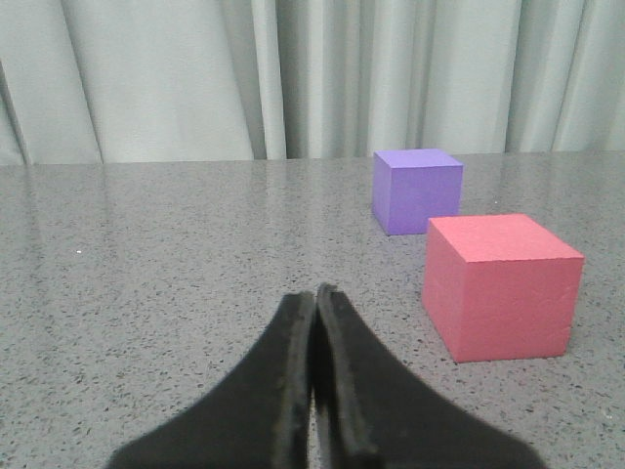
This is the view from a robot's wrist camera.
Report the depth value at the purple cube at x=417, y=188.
In camera coordinates, the purple cube at x=417, y=188 has a depth of 39.3 centimetres.
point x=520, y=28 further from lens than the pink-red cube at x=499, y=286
yep
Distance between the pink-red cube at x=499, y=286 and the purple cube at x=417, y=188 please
Measured point to point, the pink-red cube at x=499, y=286 and the purple cube at x=417, y=188 are 16.6 centimetres apart.
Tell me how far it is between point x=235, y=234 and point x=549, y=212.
The 3D distance between point x=235, y=234 and point x=549, y=212 comes to 29.4 centimetres.
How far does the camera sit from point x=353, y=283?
The distance between the camera and point x=353, y=283 comes out to 32.9 centimetres.
